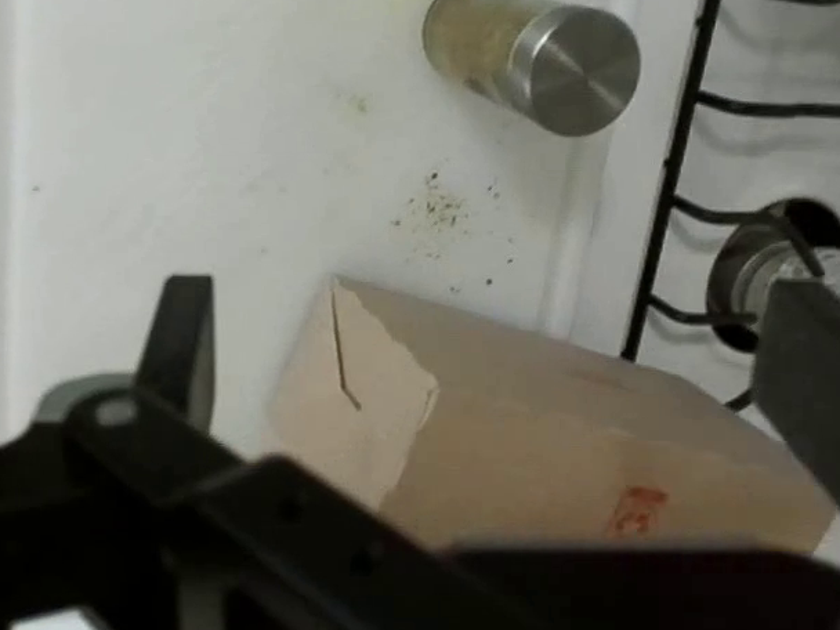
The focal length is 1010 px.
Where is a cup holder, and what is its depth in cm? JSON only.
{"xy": [572, 415], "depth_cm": 37.1}
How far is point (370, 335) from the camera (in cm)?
40.0
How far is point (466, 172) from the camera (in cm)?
44.9
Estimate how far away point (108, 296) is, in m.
0.42
